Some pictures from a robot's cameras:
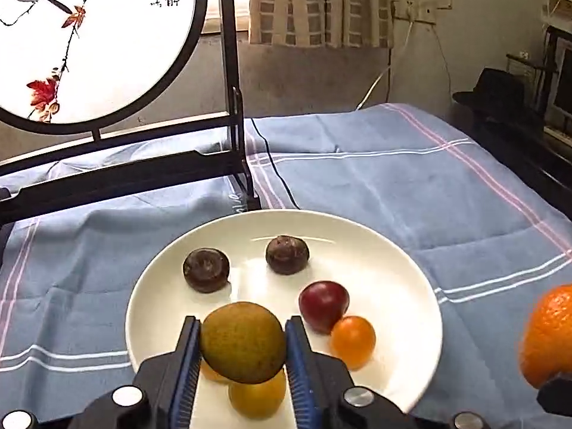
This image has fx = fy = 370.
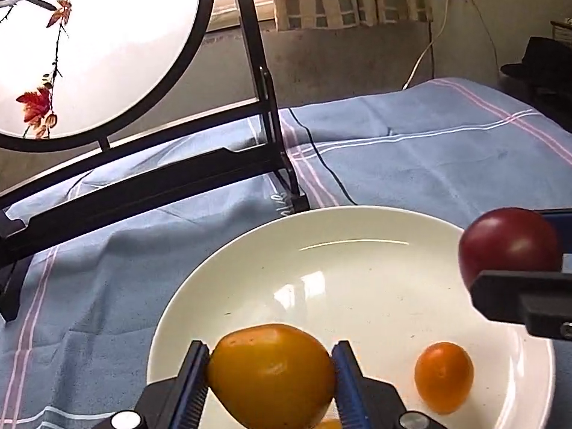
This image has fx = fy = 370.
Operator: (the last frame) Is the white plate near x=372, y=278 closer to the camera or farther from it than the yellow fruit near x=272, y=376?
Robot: Farther
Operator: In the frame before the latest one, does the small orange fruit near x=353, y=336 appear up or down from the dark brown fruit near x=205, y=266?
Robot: Down
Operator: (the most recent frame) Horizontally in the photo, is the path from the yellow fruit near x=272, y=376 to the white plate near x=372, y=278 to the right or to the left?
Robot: Right
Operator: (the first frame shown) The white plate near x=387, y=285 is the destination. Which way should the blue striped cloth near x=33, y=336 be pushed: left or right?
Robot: Right
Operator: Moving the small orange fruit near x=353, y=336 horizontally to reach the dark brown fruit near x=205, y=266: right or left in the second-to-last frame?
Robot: Left
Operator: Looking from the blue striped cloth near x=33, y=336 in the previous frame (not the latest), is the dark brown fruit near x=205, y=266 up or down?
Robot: Up
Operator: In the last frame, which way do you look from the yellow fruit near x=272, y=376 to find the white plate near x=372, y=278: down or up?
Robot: Up
